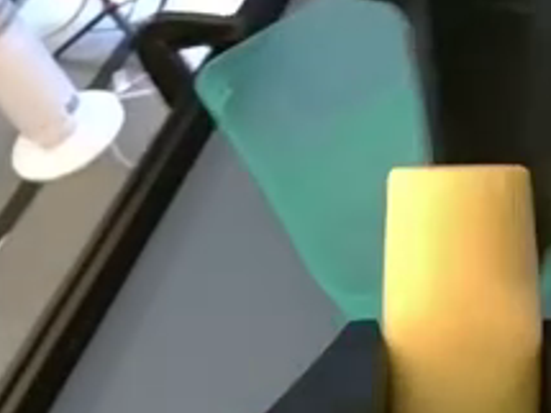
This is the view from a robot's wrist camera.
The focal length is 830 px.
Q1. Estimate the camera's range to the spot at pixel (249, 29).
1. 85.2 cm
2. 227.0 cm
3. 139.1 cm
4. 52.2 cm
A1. 4

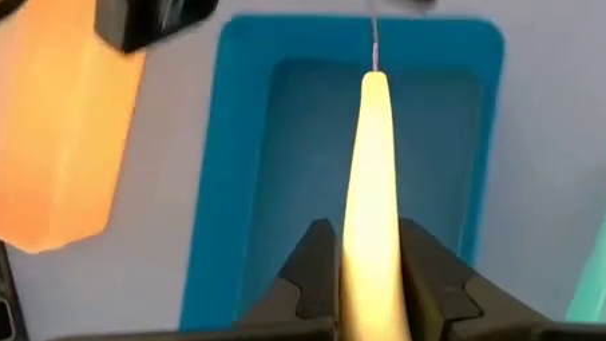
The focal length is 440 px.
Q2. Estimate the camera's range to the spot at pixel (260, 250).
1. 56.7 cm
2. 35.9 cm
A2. 2

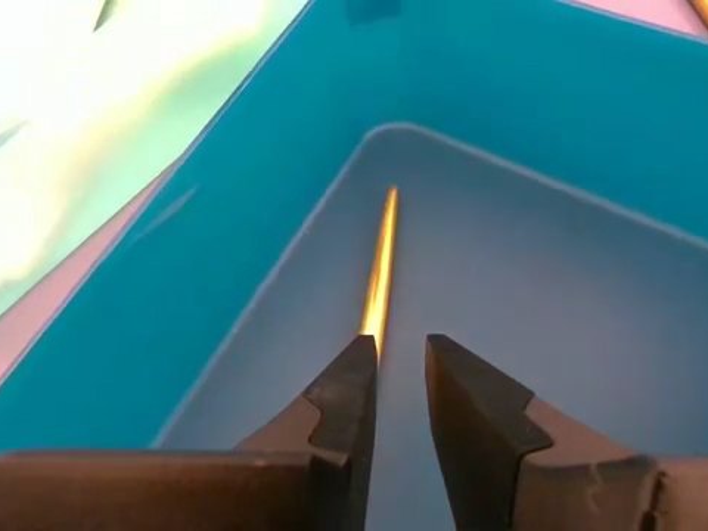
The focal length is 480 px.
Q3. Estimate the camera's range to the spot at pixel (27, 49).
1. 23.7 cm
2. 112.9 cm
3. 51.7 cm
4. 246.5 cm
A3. 1

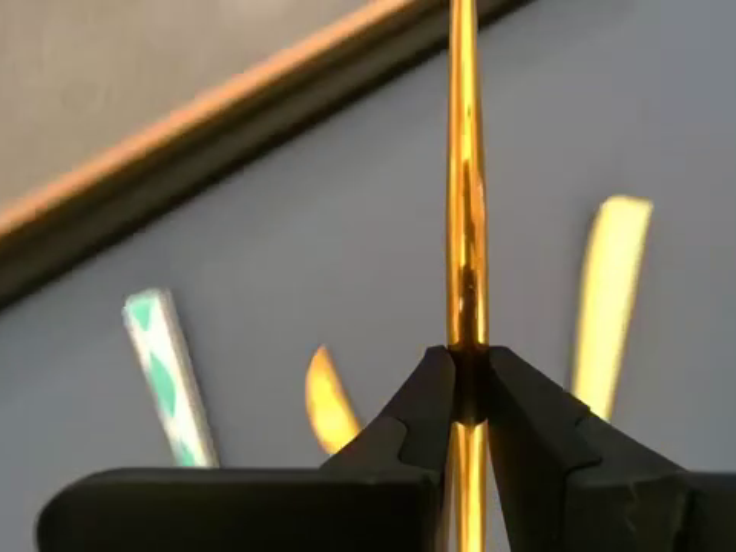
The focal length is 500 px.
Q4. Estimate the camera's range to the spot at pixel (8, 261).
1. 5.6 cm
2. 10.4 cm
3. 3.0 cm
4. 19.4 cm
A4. 4

